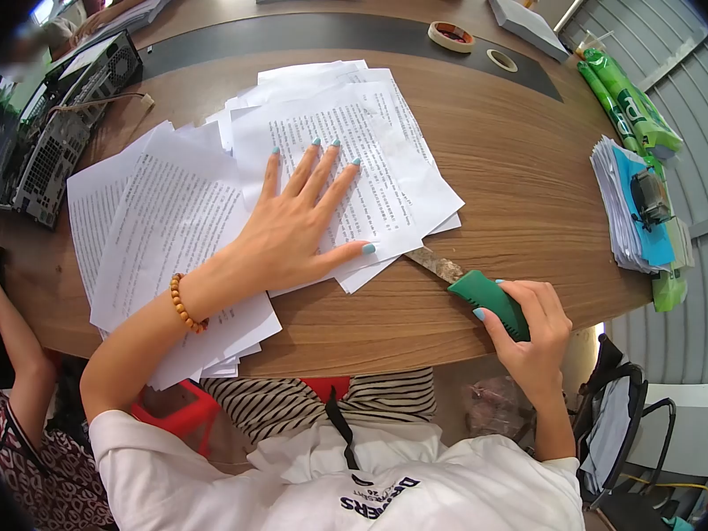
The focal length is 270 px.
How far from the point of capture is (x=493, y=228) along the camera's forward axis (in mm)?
273

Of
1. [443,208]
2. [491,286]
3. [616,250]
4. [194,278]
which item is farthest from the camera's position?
[616,250]

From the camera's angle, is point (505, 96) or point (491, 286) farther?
point (505, 96)

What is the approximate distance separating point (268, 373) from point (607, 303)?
1.523ft

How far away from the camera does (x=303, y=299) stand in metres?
0.240

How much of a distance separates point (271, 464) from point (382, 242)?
1.298ft

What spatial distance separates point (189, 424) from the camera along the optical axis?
0.619m

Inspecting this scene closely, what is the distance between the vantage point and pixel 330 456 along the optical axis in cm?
32.7

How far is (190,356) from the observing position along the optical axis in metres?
0.202

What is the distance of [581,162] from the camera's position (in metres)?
0.329

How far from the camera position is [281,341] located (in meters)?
0.229

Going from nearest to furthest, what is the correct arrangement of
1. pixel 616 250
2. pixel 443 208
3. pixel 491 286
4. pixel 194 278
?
pixel 194 278 → pixel 491 286 → pixel 443 208 → pixel 616 250

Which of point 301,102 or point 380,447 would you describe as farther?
point 380,447

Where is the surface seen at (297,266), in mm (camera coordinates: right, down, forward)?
(-46, 1, 220)

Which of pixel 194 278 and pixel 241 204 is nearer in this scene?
pixel 194 278

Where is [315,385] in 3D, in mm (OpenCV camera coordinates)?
(-79, 239, 504)

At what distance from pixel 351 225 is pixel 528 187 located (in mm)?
239

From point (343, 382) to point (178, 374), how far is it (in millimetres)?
357

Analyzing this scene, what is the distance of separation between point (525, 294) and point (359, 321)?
151 millimetres

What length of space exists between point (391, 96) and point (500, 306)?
0.270 meters

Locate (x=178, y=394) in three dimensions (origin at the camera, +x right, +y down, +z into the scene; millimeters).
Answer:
(-692, 496, 816)

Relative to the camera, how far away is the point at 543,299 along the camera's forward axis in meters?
0.198

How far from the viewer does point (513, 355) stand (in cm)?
20.9
